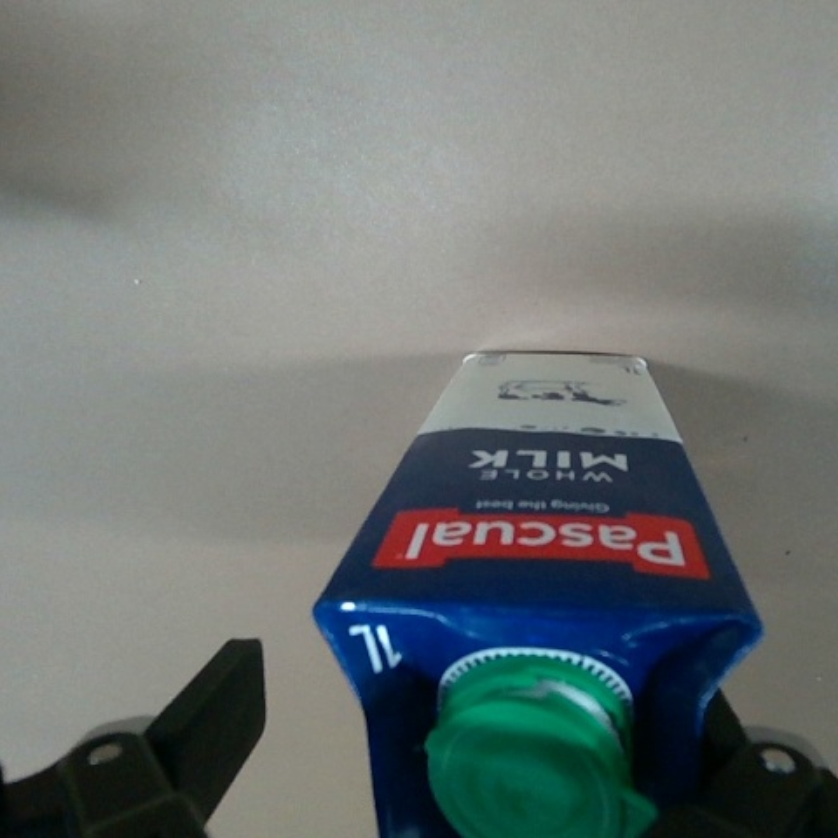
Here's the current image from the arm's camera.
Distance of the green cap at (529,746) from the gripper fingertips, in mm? 67
